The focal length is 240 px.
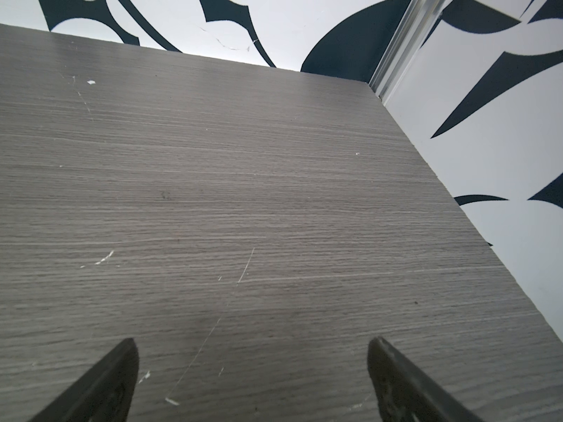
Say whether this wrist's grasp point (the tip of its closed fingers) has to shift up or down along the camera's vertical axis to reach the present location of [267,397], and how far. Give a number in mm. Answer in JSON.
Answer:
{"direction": "down", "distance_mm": 41}

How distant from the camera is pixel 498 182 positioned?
11.63 inches

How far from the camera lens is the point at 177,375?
4.64 inches

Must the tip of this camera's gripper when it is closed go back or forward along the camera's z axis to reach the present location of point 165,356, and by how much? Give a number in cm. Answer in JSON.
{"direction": "forward", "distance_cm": 2.7}

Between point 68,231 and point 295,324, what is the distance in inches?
6.22

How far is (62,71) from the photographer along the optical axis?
9.68 inches

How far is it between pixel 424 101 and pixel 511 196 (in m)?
0.18

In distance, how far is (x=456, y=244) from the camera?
0.24 m

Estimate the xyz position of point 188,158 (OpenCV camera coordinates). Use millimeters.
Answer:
(-87, -46, 212)

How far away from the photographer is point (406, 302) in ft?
0.61

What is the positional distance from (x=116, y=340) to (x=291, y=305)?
101 millimetres

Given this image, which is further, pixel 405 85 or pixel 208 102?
pixel 405 85

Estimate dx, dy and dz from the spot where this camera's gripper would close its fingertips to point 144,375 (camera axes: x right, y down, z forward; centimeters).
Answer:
(-5.9, 2.8, 2.0)

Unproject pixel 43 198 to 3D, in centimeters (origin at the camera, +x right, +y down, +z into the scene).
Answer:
(-16.8, -0.8, 15.2)

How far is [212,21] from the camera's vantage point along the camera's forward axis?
346 mm

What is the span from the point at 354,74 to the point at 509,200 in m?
0.30

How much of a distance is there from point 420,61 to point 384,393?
45.1 cm

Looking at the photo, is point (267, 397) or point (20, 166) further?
point (20, 166)

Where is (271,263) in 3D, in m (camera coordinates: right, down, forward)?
(-0.008, 0.035, 0.172)

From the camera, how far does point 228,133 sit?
0.25 metres

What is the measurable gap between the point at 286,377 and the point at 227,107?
0.866 ft

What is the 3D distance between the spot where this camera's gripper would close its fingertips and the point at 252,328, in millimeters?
51

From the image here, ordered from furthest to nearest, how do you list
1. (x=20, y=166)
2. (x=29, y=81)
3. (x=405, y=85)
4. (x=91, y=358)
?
(x=405, y=85) → (x=29, y=81) → (x=20, y=166) → (x=91, y=358)

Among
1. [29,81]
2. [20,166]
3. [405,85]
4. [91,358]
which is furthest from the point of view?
[405,85]

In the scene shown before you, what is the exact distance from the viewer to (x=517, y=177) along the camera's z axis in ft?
0.92

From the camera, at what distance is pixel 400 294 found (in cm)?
18.9

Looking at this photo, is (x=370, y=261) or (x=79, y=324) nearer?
(x=79, y=324)
